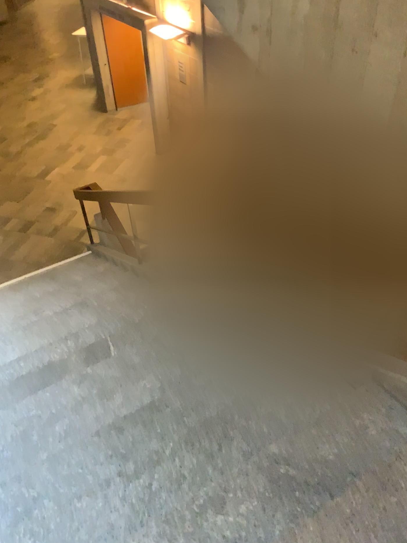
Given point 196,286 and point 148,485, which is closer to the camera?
point 148,485

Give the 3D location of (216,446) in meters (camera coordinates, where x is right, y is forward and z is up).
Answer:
(0.05, 1.96, -0.73)

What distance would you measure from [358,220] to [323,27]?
75 cm

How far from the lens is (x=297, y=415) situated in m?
2.01

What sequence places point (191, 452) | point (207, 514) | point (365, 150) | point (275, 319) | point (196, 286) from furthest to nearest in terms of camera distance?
point (196, 286), point (275, 319), point (191, 452), point (365, 150), point (207, 514)

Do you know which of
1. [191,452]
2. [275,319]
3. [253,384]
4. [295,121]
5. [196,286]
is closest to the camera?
[191,452]

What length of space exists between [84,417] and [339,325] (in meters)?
1.37

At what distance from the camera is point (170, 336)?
10.1ft

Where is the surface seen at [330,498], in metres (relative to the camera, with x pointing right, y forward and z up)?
(0.43, 1.58, -0.77)

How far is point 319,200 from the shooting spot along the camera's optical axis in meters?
1.90

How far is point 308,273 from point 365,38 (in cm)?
107

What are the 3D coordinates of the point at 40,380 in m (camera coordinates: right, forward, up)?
(-1.04, 2.98, -0.70)

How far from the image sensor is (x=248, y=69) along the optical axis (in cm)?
230

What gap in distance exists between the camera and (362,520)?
142 centimetres

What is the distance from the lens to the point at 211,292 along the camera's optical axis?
3.49m

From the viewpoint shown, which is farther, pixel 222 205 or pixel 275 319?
pixel 275 319

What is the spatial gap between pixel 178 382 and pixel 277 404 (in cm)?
61

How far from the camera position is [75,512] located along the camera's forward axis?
5.95ft

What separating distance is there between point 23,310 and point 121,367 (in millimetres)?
2123

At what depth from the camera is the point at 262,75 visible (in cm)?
219

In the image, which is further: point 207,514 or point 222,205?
point 222,205

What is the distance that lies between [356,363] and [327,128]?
1.03 meters

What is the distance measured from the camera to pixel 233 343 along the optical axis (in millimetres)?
2776
